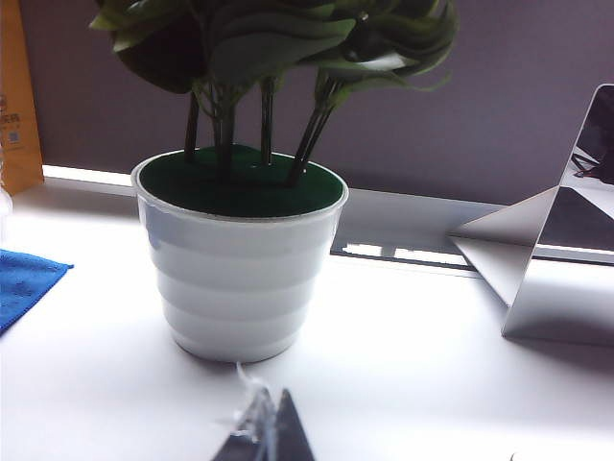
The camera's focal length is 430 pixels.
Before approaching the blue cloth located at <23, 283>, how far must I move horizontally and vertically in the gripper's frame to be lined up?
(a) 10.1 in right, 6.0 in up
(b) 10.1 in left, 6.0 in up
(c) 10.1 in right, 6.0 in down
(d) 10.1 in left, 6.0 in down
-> (d) 10.1 in left, 6.0 in down
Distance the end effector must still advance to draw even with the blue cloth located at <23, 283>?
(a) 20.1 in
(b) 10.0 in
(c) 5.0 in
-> (b) 10.0 in
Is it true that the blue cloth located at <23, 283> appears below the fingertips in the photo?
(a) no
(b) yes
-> (a) no
